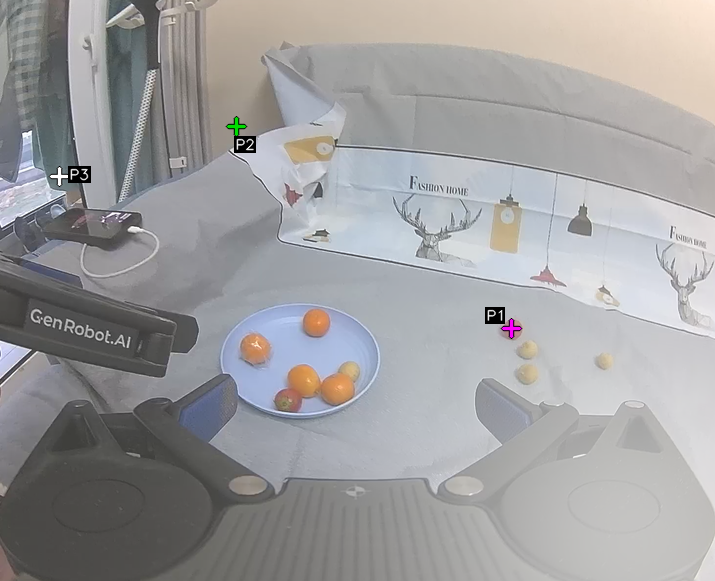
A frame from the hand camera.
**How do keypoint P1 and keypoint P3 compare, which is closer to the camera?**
keypoint P1

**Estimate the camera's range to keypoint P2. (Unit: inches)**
41.2 inches

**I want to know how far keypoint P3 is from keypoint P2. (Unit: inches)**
56.6 inches

